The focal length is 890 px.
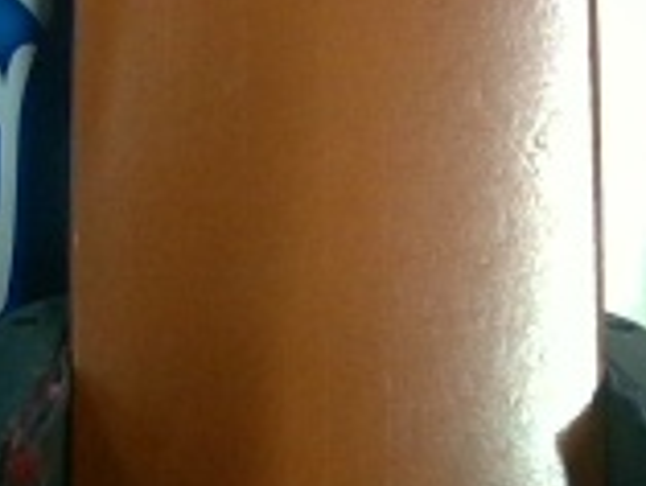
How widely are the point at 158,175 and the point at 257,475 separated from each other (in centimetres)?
3.1

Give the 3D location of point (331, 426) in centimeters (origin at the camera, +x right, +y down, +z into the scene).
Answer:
(0.1, 1.7, 8.4)

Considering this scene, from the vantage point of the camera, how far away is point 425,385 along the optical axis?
0.085m

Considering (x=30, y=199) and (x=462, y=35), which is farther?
(x=30, y=199)

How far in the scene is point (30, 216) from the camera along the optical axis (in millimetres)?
121

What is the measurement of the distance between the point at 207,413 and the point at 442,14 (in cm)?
4.6

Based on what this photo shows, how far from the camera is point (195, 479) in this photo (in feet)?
0.271

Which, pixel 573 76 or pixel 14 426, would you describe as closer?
pixel 14 426

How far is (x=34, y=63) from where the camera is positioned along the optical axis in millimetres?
122

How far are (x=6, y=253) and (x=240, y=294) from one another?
4.4 cm

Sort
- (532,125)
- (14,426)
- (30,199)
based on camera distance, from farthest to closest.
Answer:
(30,199) → (532,125) → (14,426)

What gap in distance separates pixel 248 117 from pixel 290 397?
0.092ft

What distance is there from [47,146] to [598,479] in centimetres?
8.4

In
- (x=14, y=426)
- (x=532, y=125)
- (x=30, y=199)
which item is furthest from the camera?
(x=30, y=199)

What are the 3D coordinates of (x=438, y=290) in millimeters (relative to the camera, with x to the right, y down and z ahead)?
(11, 5, 87)

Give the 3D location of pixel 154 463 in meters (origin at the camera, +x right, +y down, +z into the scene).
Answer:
(-0.016, 0.021, 0.083)

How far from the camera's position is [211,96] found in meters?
0.090

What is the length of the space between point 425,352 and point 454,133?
22mm

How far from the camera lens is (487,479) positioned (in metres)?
0.084

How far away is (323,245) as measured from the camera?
0.087 metres

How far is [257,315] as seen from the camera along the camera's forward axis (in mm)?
86

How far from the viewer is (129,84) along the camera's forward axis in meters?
0.091

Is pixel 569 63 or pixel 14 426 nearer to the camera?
pixel 14 426
